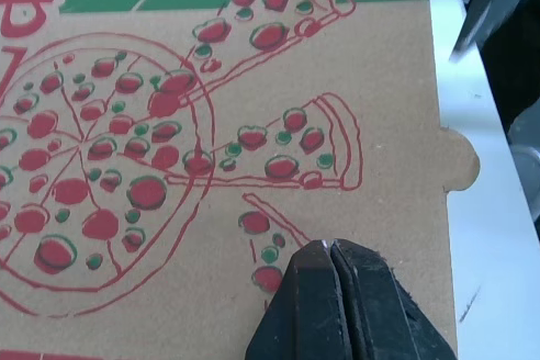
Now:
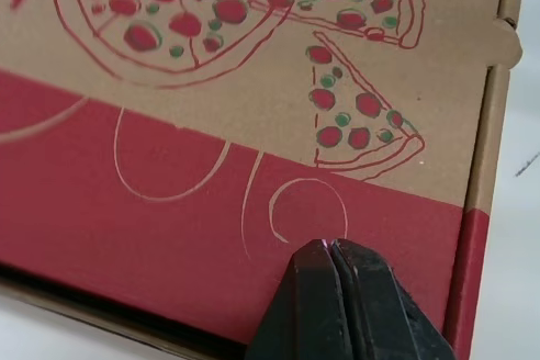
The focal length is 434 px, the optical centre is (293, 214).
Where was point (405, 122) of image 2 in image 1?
hidden
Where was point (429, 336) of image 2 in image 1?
on the gripper
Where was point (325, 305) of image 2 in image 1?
on the gripper
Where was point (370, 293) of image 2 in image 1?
on the gripper
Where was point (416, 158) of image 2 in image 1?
out of view
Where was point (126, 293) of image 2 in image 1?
out of view
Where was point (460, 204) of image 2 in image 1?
out of view
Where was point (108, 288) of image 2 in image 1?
out of view
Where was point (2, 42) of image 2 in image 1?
out of view
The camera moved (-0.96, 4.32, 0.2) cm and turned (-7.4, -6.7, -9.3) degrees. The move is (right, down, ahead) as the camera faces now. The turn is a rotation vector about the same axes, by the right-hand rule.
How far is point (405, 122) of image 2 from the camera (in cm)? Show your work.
In image 1: hidden, so can't triangulate
Depth ≈ 11.7 cm
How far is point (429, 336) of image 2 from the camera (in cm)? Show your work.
In image 1: it moves with the camera, so can't triangulate
Depth ≈ 6.9 cm
